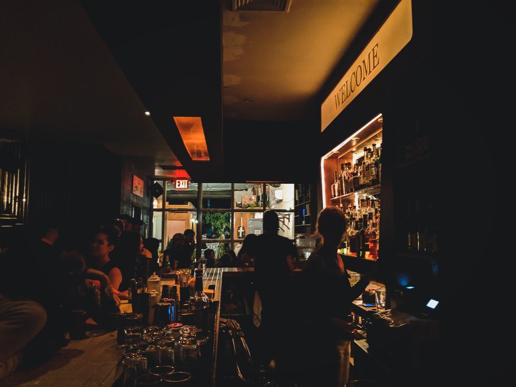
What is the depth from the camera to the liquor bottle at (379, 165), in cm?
341.6
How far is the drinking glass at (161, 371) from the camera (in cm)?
111.4
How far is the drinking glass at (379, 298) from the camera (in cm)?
320.5
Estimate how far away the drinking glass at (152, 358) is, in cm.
121.1
